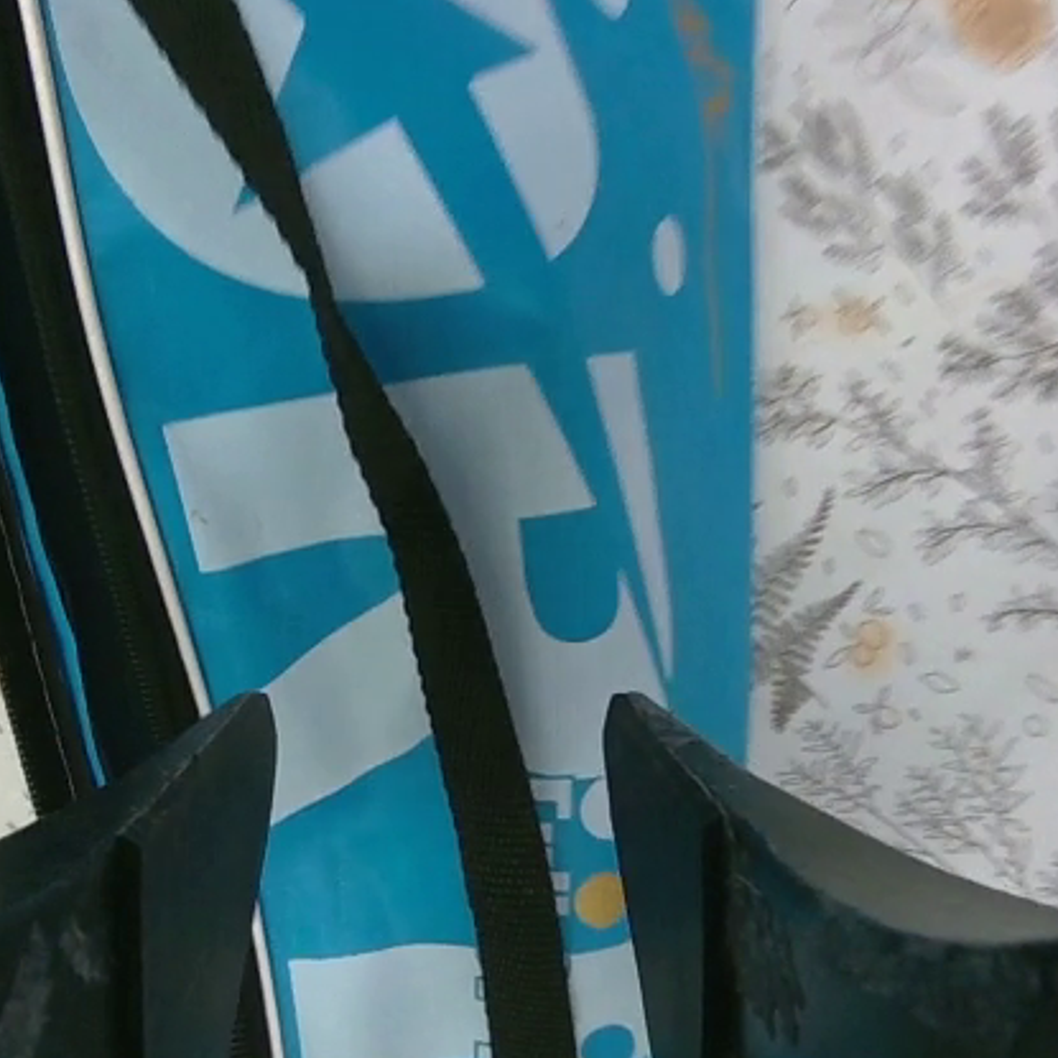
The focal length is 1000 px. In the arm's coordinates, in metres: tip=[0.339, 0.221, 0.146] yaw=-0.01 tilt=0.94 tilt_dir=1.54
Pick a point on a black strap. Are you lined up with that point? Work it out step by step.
Black strap: at (187, 8)
Where the gripper would land, going straight down: (428, 707)
Gap right in the picture ≈ -0.037 m
Gap up in the picture ≈ 0.109 m
Picture right, in the arm's axes = (cos(yaw), sin(yaw)) = (cos(-0.01), sin(-0.01)) = (1.000, -0.010)
Picture up, in the arm's axes = (-sin(yaw), cos(yaw)) = (0.010, 1.000)
Move = gap right × picture right + gap up × picture up = -0.037 × (1.000, -0.010) + 0.109 × (0.010, 1.000) = (-0.036, 0.109) m
Target = tip + move = (0.339, 0.221) + (-0.036, 0.109) = (0.303, 0.330) m
Length of the move = √((-0.036)² + 0.109²) = 0.115 m
Lined up (within 0.02 m)? 0.115 ≥ 0.02, so no
